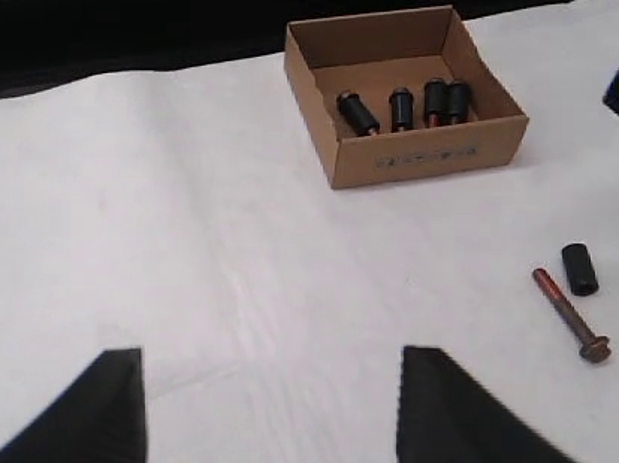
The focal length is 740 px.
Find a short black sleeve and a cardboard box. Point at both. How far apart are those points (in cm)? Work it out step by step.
Short black sleeve: pixel (580, 268), depth ≈ 52.0 cm
Cardboard box: pixel (413, 154), depth ≈ 56.3 cm
Difference across the image ≈ 13.6 cm
Depth difference = 56.3 - 52.0 = 4.3 cm
Total distance = sqrt(difference across the image^2 + depth difference^2) = sqrt(13.6^2 + 4.3^2) = 14.3 cm
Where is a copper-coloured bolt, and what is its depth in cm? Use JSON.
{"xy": [570, 312], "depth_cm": 50.2}
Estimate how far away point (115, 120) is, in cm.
61.8
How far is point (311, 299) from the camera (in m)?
0.512
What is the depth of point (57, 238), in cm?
53.8
